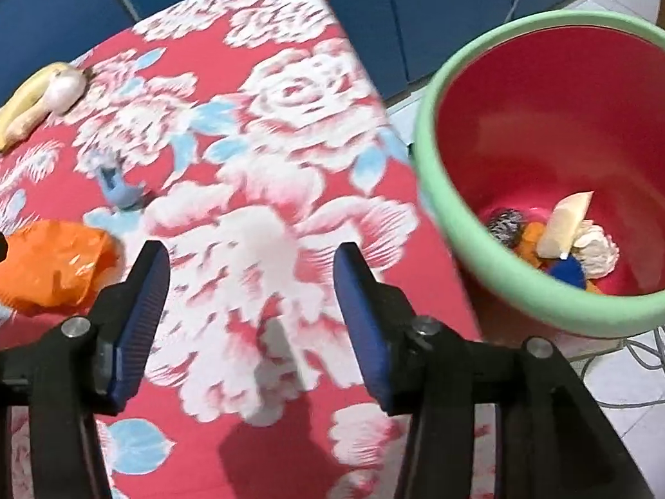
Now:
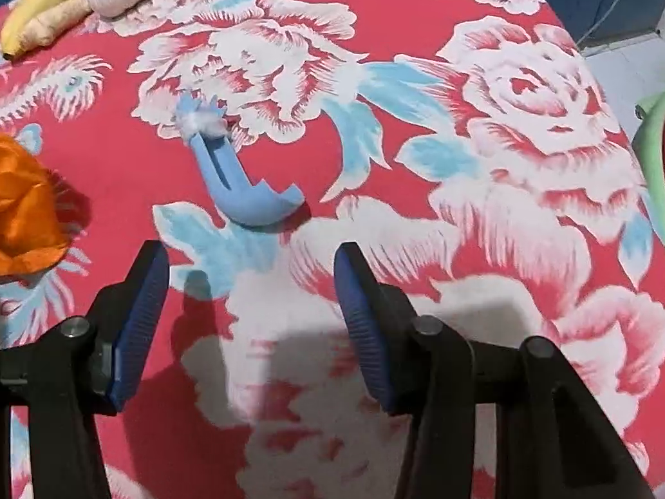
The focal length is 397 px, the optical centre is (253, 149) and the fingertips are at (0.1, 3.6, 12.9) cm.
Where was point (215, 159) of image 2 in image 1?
[110, 180]
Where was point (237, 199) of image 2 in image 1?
[113, 193]
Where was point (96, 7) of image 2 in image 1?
[52, 108]
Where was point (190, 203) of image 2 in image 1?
[101, 207]
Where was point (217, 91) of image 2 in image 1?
[117, 145]
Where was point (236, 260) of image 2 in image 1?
[120, 229]
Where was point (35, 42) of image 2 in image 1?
[15, 139]
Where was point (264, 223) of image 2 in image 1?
[130, 204]
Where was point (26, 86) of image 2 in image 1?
[14, 168]
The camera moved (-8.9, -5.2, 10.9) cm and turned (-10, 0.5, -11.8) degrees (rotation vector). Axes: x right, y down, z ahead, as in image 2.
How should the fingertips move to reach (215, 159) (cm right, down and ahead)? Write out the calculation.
Same point in image 1: (110, 180)
Lens distortion: too large to triangulate
Estimated depth ≈ 15.5 cm
Right of the camera = (x - centre x) · depth / focal length = (215 - 253) · 15.5 / 397 = -1.5 cm
Down from the camera = (y - centre y) · depth / focal length = (159 - 149) · 15.5 / 397 = 0.4 cm
Offset = (right, down, depth) - fingertips = (-1.5, 0.4, 15.5) - (0.1, 3.6, 12.9) = (-1.6, -3.2, 2.6) cm
Would closing now pinch that exact spot? no
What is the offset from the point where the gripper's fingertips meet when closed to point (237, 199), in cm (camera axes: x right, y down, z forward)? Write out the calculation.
Same point in image 1: (113, 193)
Lens distortion: too large to triangulate
Estimated depth ≈ 14.0 cm
Right of the camera = (x - centre x) · depth / focal length = (237 - 253) · 14.0 / 397 = -0.6 cm
Down from the camera = (y - centre y) · depth / focal length = (199 - 149) · 14.0 / 397 = 1.8 cm
Offset = (right, down, depth) - fingertips = (-0.6, 1.8, 14.0) - (0.1, 3.6, 12.9) = (-0.7, -1.8, 1.1) cm
Would closing now pinch that exact spot? no
